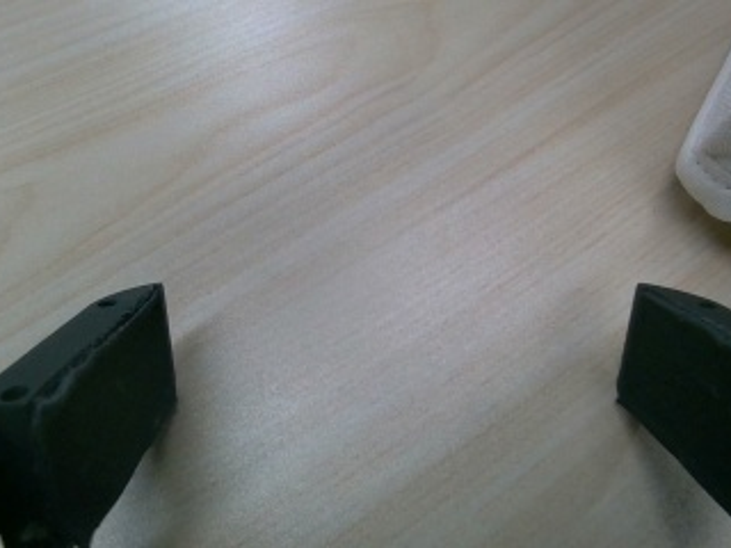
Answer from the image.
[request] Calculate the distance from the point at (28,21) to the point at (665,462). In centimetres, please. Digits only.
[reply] 23.2
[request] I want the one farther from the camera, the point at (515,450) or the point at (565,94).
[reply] point at (565,94)
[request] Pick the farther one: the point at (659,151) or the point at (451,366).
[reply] point at (659,151)
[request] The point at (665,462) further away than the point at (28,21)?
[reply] No.
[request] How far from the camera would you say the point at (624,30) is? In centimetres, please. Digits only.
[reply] 17.7
